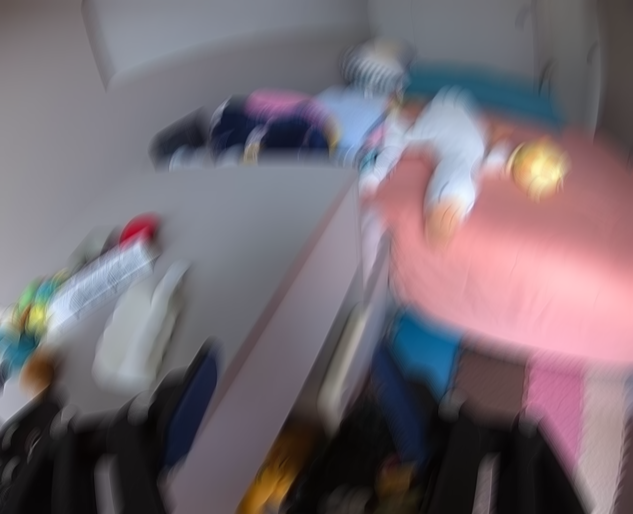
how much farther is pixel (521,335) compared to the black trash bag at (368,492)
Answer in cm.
16.6 cm.

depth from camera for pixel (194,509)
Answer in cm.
14.7 cm.

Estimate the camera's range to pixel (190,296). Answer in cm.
23.3 cm.

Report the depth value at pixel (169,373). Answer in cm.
17.9 cm.

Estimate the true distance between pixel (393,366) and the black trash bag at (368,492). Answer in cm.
77.8 cm.

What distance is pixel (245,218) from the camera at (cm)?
30.9 cm.

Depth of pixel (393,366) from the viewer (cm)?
9.6 cm.

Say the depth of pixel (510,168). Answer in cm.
86.3 cm.

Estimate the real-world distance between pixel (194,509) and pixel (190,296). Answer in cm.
18.3 cm.

